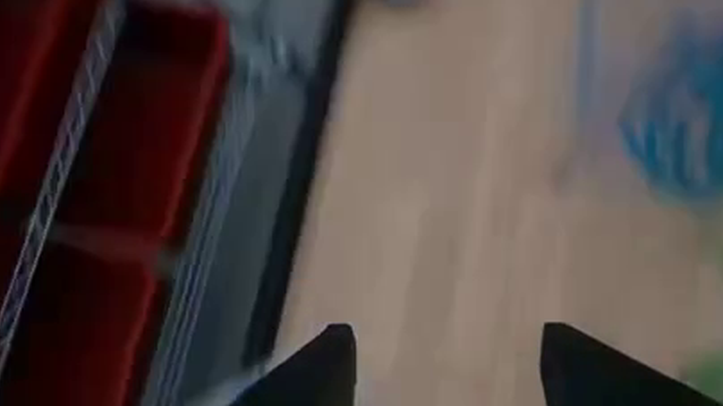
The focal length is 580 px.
Q1. I want the one farther from the camera, the spot at x=482, y=192 or the spot at x=119, y=371.
A1. The spot at x=119, y=371.

Q2. How far does the spot at x=460, y=249 lie from the point of view of this shot, in cm?
A2. Approximately 47cm.

Q3. What is the Euclidean distance between the spot at x=569, y=42 and the spot at x=294, y=172, in cm?
A3. Approximately 28cm.

